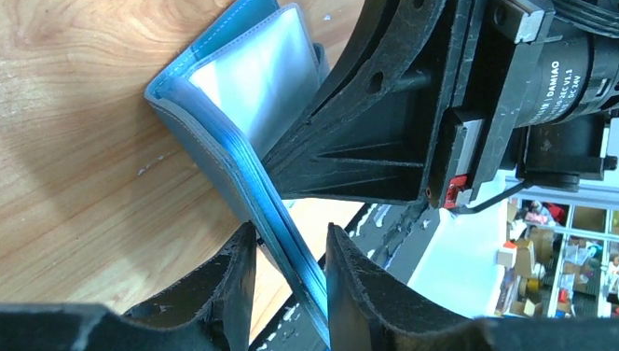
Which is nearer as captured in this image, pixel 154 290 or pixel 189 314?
pixel 189 314

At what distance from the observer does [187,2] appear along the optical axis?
0.529 ft

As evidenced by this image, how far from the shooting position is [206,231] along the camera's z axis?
0.182 m

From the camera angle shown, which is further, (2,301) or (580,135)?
(580,135)

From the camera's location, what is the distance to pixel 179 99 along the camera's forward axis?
0.136 meters

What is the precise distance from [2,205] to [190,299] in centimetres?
7.8

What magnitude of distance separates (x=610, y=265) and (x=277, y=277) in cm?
524.0

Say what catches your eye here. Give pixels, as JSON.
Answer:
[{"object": "raised cover", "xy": [201, 148]}]

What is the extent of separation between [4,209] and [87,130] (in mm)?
35

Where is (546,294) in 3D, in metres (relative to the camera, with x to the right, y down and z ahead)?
(2.505, 1.259, 4.279)

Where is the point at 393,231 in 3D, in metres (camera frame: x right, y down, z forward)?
(0.075, 0.050, 0.364)

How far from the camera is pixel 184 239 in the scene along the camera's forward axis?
172 millimetres

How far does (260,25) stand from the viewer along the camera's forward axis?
0.172 meters

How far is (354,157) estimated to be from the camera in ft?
0.587

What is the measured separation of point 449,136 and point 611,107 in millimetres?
81

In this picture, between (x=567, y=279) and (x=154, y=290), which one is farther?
(x=567, y=279)

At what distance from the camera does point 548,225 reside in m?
4.722

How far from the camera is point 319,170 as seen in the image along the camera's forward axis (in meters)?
0.186
